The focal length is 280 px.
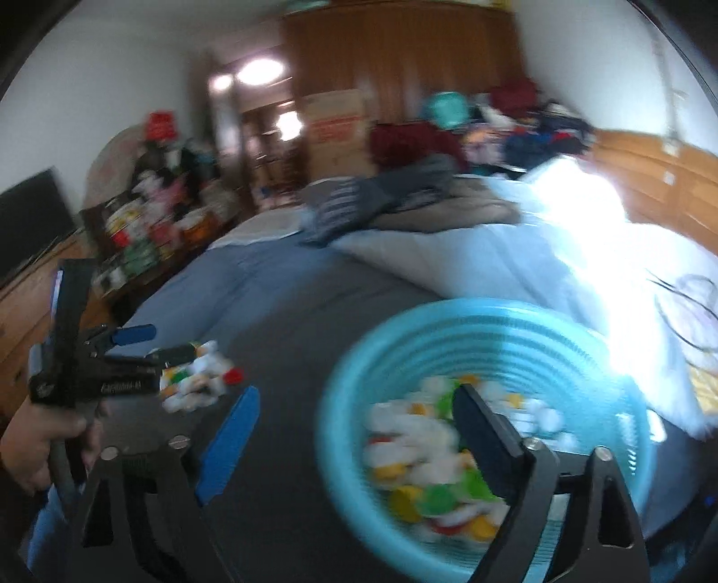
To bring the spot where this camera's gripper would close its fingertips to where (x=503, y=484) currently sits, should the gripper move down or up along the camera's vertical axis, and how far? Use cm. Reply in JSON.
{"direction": "down", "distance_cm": 1.9}

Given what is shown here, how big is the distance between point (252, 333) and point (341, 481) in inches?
15.55

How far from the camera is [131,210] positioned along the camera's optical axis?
1161 millimetres

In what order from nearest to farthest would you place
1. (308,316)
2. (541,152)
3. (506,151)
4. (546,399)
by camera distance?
1. (546,399)
2. (308,316)
3. (541,152)
4. (506,151)

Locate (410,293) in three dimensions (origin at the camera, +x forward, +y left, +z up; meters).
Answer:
(0.594, -0.125, 0.033)

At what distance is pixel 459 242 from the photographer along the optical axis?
0.65 m

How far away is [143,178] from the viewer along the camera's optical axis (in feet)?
4.11

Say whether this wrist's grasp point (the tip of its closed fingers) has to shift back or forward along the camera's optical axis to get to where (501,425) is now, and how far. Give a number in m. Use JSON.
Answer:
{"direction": "back", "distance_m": 0.051}

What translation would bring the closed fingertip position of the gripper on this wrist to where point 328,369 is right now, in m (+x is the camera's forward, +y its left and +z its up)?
(0.286, 0.039, -0.056)

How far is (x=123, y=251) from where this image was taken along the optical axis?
1.15 meters

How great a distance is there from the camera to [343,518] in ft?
0.73

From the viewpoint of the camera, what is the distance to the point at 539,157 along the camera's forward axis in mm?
1028

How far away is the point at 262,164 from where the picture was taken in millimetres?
3832

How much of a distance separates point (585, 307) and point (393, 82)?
2079 millimetres

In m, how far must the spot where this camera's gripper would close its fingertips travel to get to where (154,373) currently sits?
0.16

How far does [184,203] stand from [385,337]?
6.261 ft

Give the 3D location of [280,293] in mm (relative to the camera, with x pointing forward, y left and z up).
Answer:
(644, 174, 38)

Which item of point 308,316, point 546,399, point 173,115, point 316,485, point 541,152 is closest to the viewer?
point 316,485

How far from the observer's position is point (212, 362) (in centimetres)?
42.6

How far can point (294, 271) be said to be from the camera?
74.5cm

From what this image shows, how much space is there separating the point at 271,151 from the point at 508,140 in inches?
145.96

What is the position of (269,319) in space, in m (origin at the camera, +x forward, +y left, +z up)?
(0.556, 0.176, -0.021)

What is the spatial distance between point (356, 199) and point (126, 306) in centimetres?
135.2

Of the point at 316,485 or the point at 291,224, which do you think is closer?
the point at 316,485

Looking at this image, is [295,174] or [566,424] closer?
[566,424]

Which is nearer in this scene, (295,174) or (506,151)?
(506,151)

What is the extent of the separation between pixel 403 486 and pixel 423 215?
0.73 metres
